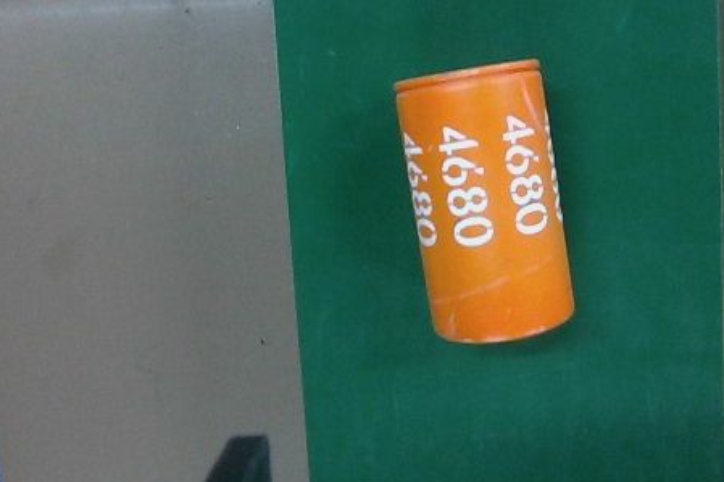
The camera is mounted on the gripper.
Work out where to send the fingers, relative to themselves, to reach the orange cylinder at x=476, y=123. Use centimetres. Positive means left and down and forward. 0.1, -7.0, 6.3
